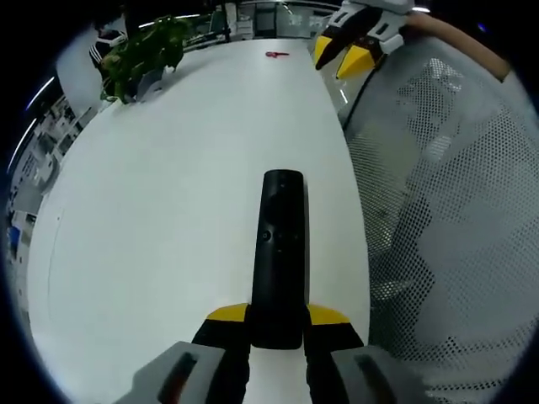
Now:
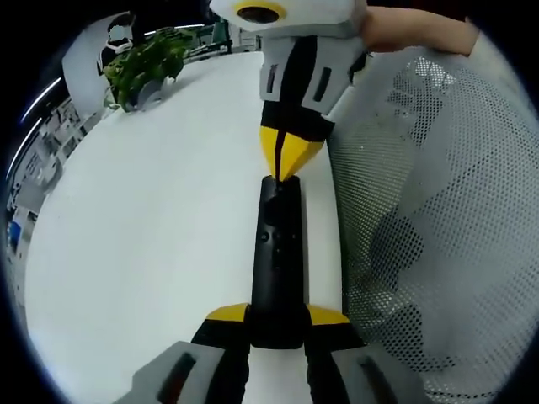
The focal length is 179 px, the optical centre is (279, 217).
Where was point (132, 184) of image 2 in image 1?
[137, 180]
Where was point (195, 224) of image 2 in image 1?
[214, 222]
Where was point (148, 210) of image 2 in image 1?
[158, 208]
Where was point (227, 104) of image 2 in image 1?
[234, 93]
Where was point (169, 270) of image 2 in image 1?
[188, 273]
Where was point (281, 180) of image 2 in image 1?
moved
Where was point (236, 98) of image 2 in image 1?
[242, 87]
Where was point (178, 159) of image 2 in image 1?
[186, 152]
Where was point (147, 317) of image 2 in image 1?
[167, 324]
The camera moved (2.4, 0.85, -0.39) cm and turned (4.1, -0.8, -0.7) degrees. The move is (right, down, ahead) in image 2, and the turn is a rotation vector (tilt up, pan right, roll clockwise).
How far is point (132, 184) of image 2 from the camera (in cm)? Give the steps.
Match in image 1: (137, 180)
Lens distortion: too large to triangulate
Estimated depth ≈ 19.6 cm
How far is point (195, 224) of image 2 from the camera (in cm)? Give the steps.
Match in image 1: (214, 222)
Lens distortion: too large to triangulate
Estimated depth ≈ 16.3 cm
